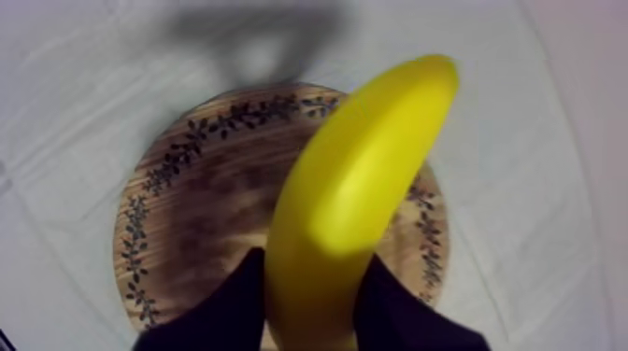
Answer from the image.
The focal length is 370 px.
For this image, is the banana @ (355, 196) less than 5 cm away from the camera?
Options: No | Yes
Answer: No
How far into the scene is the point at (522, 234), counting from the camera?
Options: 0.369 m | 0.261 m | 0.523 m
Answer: 0.369 m
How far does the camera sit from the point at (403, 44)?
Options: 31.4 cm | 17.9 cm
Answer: 31.4 cm
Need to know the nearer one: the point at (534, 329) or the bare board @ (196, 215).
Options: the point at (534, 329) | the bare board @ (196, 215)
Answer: the bare board @ (196, 215)
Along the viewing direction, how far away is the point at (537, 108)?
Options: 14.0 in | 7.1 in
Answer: 14.0 in
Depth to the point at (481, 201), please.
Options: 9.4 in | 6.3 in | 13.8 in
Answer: 13.8 in
